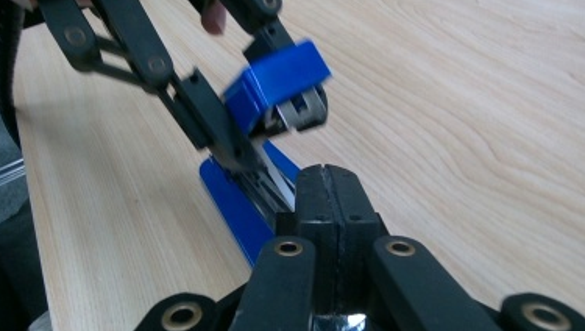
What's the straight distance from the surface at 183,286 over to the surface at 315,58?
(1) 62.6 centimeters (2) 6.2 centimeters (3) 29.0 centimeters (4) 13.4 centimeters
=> 4
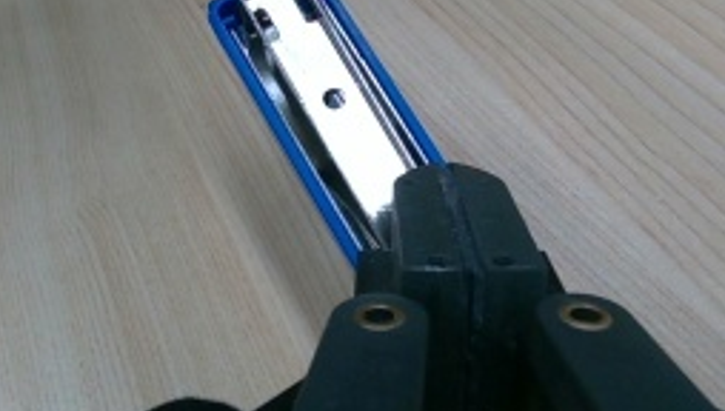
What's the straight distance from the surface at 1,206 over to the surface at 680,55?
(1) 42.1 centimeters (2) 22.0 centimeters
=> 2
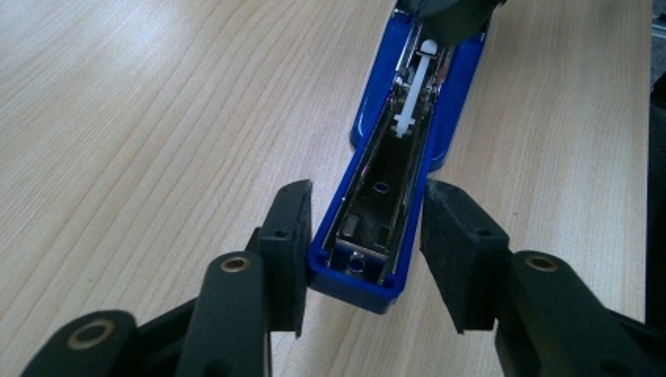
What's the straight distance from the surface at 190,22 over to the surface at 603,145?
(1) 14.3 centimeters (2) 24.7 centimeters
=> 2
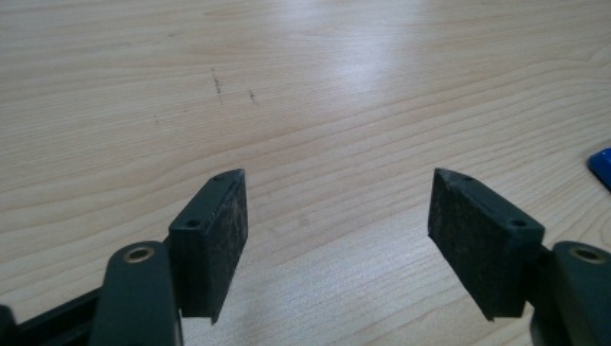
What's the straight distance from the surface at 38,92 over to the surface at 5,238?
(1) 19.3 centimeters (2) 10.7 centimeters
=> 2
